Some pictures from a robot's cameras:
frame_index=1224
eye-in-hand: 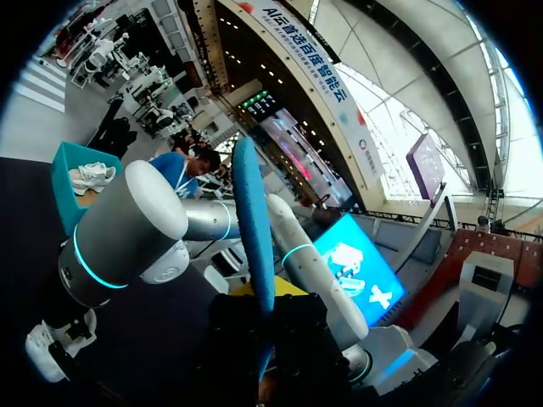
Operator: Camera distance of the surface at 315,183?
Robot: Around 6.15 metres
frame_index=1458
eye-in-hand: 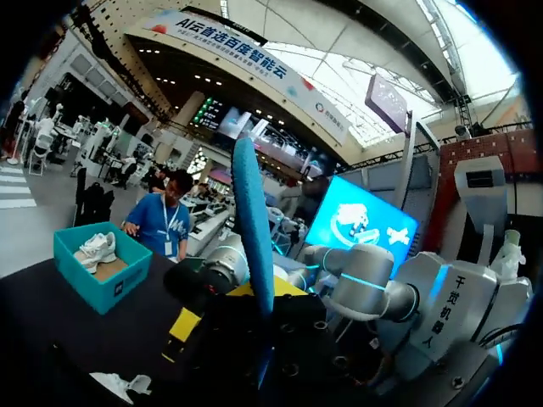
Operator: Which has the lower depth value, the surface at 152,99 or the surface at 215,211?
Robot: The surface at 215,211
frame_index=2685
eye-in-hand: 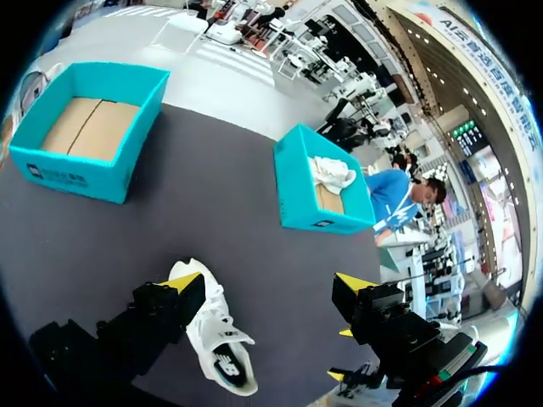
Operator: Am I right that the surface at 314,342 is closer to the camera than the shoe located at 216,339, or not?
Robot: Nope
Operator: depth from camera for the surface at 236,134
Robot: Around 0.54 metres
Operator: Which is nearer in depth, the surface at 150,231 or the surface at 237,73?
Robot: The surface at 150,231
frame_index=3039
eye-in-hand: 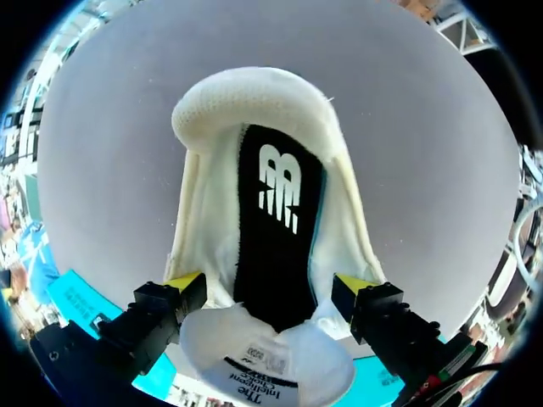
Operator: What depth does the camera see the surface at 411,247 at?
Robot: Around 0.17 metres
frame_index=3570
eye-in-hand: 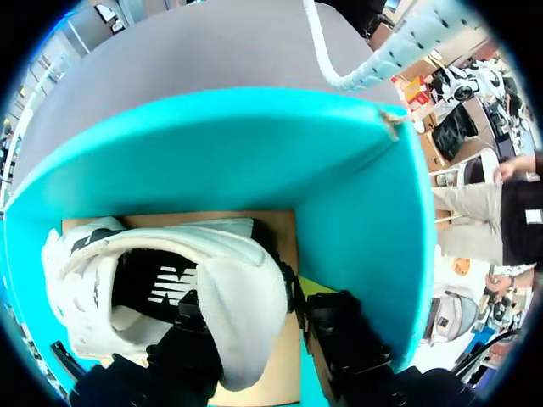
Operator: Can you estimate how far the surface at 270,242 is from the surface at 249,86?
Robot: Around 0.18 metres
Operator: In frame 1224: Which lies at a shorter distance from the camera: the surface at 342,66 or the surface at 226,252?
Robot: The surface at 226,252
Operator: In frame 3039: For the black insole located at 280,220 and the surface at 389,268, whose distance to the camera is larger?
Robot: The surface at 389,268
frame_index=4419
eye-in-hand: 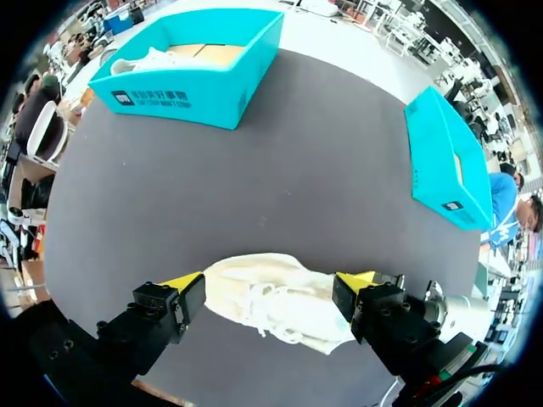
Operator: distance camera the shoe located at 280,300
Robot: Around 0.18 metres
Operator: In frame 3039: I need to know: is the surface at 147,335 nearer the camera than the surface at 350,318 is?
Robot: Yep
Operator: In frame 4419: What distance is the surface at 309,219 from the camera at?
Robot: Around 0.29 metres
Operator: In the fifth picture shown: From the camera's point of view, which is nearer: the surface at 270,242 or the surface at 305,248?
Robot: The surface at 305,248
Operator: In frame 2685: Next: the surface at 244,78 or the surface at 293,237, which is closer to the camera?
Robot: The surface at 293,237
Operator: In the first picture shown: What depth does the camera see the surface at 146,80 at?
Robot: Around 3.38 metres
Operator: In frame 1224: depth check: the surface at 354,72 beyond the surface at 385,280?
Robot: Yep
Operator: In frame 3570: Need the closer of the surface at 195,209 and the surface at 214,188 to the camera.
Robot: The surface at 214,188
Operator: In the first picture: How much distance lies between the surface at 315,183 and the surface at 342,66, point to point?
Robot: Around 5.28 metres
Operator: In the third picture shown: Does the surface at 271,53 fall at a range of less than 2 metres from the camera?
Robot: Nope
